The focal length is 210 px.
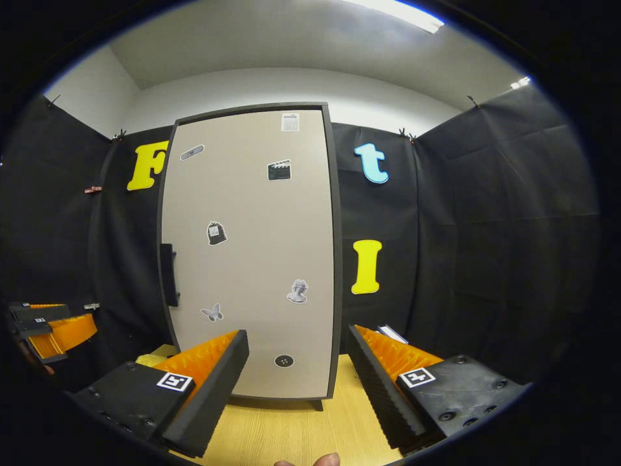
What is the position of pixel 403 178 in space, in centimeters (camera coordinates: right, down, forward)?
(45.5, -29.5, 89.9)

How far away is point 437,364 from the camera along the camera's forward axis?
0.224 feet

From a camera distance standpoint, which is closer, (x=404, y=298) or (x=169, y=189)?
(x=169, y=189)

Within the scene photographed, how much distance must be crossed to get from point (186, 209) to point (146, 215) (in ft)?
1.985

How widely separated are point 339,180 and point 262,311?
71.1 cm

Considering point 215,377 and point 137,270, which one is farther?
point 137,270

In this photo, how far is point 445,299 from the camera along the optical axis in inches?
26.64

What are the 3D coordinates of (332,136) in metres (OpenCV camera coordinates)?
(0.043, -0.198, 0.339)

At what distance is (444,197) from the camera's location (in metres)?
0.734

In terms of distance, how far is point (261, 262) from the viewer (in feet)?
1.079

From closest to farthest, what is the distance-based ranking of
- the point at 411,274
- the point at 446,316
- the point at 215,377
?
the point at 215,377, the point at 446,316, the point at 411,274

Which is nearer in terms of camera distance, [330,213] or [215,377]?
[215,377]

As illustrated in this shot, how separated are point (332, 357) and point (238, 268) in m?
0.263

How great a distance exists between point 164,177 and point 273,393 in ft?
1.888

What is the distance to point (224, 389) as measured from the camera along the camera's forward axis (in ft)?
0.243

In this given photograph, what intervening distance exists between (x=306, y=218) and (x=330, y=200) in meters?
0.051

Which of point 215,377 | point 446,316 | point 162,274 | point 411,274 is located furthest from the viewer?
point 411,274

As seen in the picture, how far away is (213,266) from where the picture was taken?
0.325 m

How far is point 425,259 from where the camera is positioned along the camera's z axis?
832mm

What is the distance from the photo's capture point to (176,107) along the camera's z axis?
754 mm

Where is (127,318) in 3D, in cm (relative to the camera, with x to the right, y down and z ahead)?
(-88.2, 47.1, 62.1)

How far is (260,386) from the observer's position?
319 millimetres

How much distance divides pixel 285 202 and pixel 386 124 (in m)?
0.972
